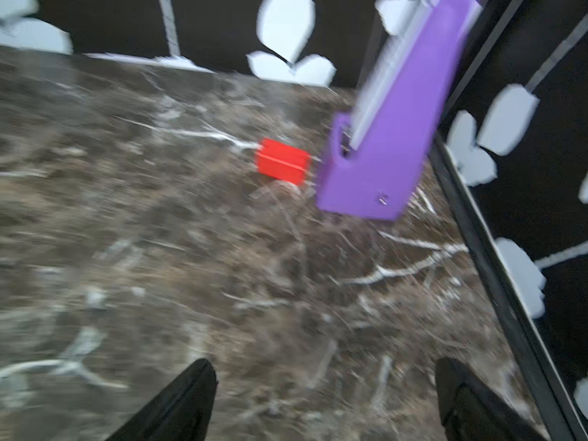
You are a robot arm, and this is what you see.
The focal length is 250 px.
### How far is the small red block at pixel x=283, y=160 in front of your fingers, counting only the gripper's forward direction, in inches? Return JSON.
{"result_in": 8.9}

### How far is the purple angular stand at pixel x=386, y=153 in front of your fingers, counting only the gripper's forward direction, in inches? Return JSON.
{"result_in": 7.1}

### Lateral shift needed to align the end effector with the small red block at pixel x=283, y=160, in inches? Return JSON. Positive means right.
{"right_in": -1.9}

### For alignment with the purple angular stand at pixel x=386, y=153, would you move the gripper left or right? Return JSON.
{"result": "right"}

